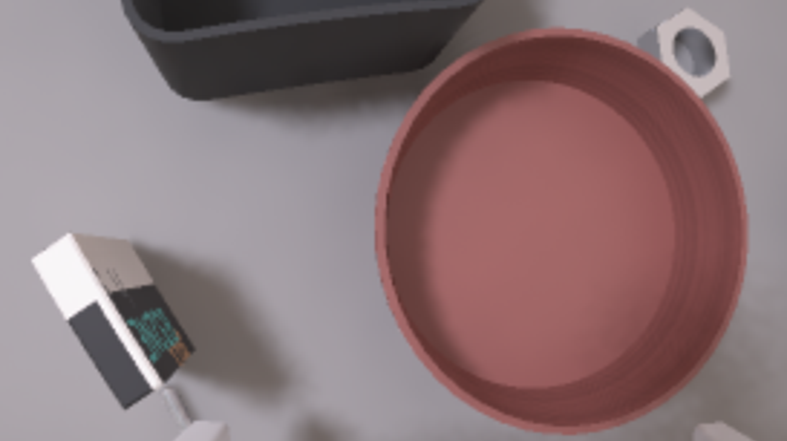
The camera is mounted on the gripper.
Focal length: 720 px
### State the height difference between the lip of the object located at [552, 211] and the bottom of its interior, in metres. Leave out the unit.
0.030

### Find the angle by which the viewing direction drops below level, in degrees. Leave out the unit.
80

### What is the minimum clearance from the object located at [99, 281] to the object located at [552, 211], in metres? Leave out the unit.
0.051

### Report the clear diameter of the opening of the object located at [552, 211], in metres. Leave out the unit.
0.102

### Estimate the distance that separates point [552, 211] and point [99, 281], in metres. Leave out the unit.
0.130

